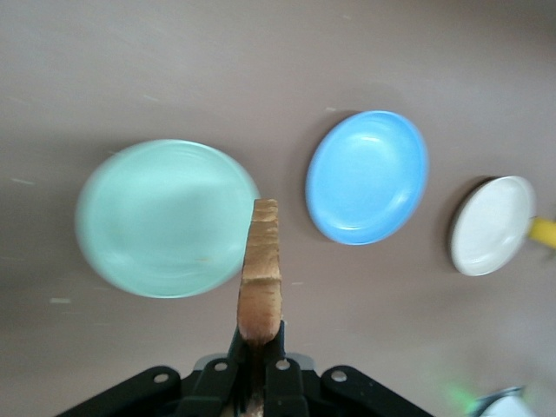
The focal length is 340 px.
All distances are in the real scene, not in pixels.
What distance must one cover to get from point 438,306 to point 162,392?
694mm

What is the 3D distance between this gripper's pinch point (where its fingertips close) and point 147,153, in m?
0.286

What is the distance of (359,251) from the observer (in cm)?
55.7

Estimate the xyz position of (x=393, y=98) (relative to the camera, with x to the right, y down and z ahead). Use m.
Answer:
(0.163, -0.165, 0.487)

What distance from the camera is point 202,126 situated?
0.402m

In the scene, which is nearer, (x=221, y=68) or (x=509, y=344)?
(x=221, y=68)

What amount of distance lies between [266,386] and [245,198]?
34.4 centimetres

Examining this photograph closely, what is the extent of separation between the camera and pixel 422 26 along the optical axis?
1.535 ft

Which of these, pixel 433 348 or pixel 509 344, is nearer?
pixel 433 348

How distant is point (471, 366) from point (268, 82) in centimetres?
81.7

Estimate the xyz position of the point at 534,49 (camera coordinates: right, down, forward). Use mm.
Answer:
(423, -270, 557)

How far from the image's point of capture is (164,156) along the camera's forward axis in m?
0.386

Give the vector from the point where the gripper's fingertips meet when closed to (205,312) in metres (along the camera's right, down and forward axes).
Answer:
(-0.099, 0.082, 0.320)

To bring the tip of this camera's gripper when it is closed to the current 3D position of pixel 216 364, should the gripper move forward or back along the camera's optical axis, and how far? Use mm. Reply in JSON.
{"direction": "back", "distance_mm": 46}

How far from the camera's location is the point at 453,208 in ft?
1.995

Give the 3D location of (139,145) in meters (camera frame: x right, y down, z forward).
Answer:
(-0.162, -0.076, 0.383)

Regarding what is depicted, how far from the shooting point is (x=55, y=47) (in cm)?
32.7

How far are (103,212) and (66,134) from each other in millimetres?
90

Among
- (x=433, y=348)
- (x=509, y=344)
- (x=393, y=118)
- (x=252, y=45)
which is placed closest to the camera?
(x=252, y=45)

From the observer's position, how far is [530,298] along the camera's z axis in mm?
808

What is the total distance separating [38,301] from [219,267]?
0.703 feet

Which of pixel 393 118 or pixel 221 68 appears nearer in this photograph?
pixel 221 68

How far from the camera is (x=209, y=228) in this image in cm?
43.8

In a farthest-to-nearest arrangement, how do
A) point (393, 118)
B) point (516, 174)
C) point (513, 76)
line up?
point (516, 174) → point (513, 76) → point (393, 118)

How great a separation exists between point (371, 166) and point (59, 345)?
0.483m

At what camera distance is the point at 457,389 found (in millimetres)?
820

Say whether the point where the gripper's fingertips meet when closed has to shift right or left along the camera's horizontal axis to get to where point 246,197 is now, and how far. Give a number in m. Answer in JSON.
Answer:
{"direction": "left", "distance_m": 0.035}
